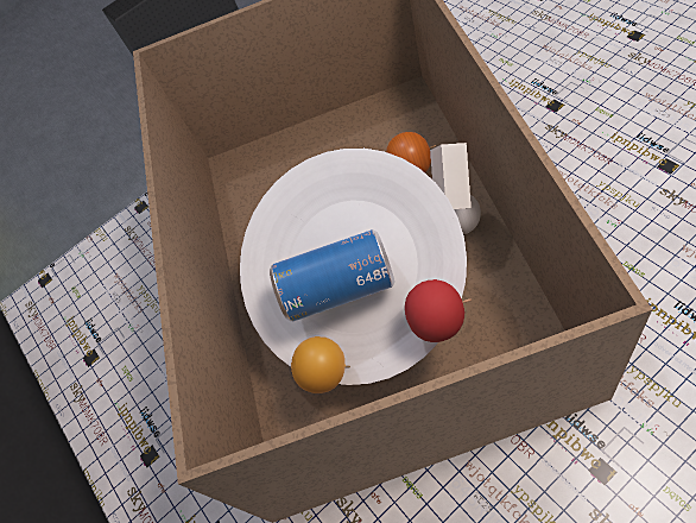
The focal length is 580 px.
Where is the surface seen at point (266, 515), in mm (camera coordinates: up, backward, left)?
(-269, -611, 86)

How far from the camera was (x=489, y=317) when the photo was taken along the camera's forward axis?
0.71 meters

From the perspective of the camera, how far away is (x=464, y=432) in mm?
569

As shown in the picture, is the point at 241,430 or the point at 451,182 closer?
the point at 241,430

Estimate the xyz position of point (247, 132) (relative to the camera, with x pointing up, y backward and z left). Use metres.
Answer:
(0.212, -0.956, 0.165)

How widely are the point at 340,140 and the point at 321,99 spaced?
7.9cm

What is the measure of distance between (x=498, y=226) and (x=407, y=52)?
33.5cm

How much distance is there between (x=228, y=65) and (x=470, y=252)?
1.456ft

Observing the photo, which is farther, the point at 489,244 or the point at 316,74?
the point at 316,74

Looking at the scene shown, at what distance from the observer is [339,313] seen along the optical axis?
665mm

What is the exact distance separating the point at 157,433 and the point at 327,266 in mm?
340

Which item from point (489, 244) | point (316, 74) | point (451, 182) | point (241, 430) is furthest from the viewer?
point (316, 74)

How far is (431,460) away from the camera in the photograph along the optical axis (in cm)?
62.0

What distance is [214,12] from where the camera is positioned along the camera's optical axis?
91.21 inches

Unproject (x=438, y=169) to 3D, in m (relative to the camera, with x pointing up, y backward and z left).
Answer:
(0.112, -0.698, -0.110)

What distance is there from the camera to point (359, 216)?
668 millimetres

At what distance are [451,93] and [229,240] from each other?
38.6 centimetres

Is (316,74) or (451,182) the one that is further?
(316,74)

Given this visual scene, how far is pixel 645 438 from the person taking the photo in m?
0.60

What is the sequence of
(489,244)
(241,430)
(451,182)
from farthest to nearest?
(489,244)
(451,182)
(241,430)

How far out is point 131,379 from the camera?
2.586ft

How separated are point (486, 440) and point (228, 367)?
300 mm

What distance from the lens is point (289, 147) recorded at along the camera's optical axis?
944mm
